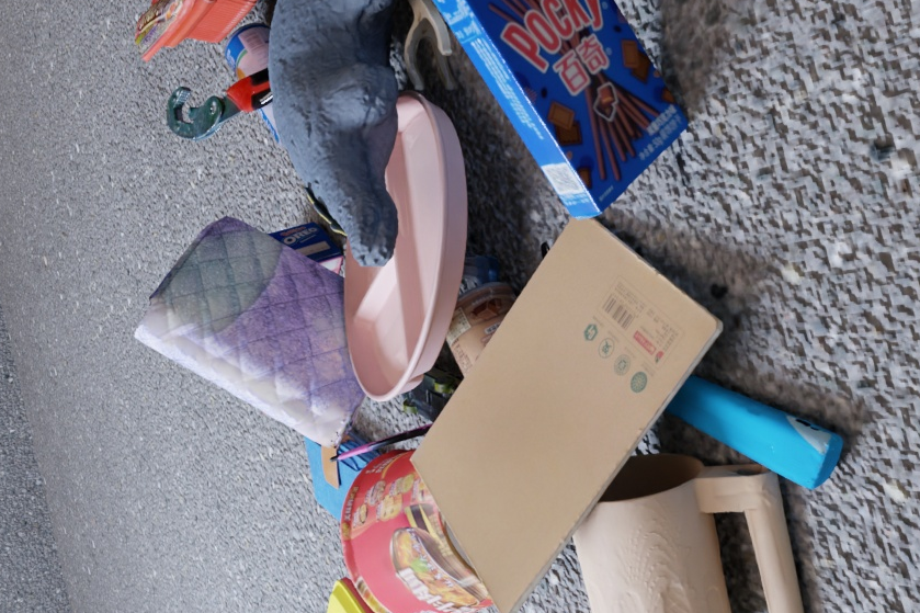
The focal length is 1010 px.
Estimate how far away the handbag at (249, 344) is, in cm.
84.9
